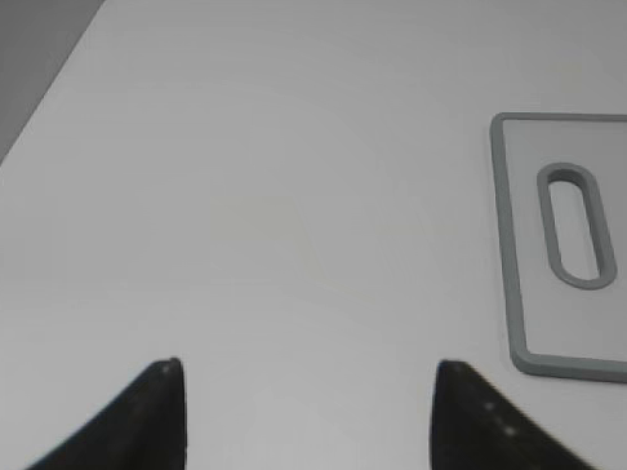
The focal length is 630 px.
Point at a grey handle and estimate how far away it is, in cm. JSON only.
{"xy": [569, 173], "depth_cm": 46.0}
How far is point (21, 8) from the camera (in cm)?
54.8
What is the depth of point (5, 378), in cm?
39.4
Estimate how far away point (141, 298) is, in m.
0.425
